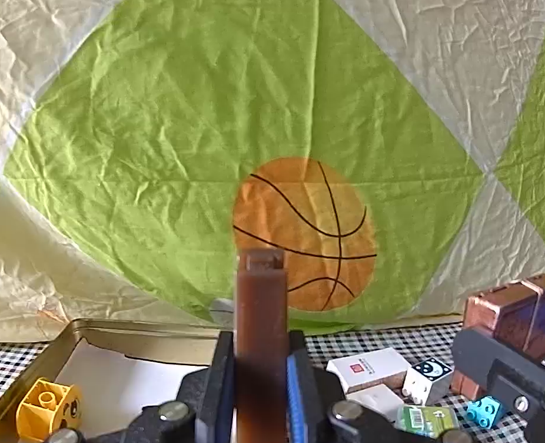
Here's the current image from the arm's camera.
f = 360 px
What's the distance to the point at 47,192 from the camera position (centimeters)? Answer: About 29.2 centimeters.
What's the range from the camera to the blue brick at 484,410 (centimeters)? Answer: I'd say 24.4 centimeters.
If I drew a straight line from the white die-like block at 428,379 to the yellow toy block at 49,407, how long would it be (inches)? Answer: About 12.4 inches.
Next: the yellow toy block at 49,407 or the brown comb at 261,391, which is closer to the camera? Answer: The brown comb sits closer.
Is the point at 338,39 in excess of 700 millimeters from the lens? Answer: no
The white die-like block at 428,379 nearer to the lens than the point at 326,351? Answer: yes
